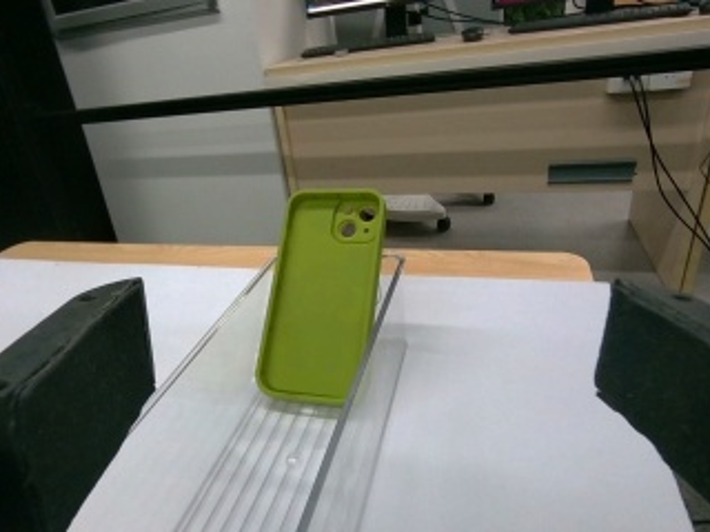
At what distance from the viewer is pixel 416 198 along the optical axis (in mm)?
2069

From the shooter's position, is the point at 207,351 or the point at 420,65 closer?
the point at 207,351

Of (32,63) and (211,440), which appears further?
(32,63)

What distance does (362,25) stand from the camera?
78.87 inches

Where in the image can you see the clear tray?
[305, 466]

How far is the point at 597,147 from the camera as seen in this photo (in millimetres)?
1312

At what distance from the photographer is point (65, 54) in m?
1.583

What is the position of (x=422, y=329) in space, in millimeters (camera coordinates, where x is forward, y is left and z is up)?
(383, -53, -50)

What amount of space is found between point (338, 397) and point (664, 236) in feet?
5.101

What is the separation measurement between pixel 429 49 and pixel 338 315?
3.930 feet

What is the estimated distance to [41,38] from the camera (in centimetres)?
132.7

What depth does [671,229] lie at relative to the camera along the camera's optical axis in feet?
4.802

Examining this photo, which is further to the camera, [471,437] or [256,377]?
[256,377]

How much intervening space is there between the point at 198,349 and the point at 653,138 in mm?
1363

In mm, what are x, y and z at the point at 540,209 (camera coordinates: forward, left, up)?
(2123, -797, 244)

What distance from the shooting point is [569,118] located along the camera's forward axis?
4.256ft

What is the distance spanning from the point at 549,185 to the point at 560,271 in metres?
1.009

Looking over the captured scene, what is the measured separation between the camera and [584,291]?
404 millimetres
